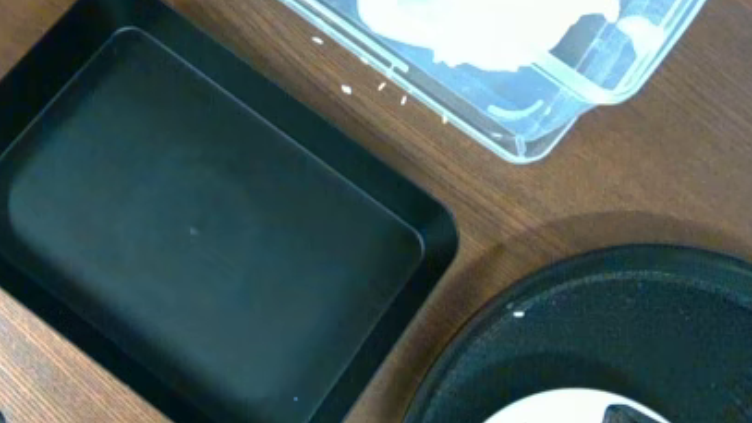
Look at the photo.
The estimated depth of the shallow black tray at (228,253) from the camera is 37.4 cm.
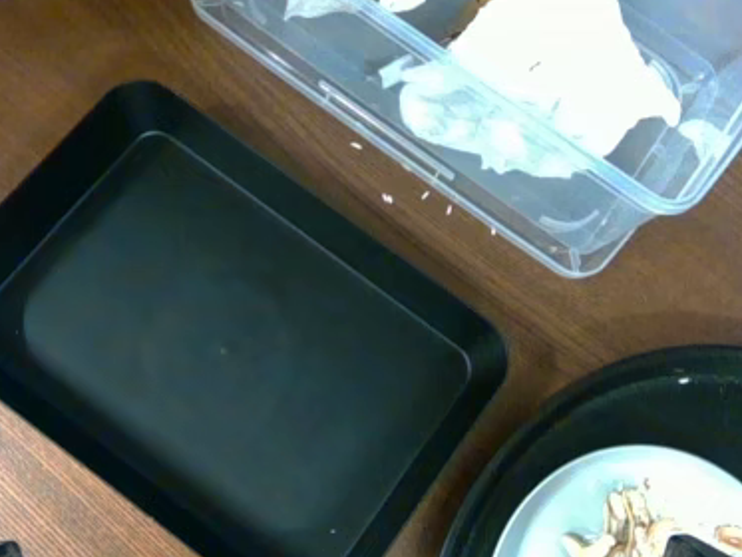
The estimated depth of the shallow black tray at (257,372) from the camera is 37.4 cm.
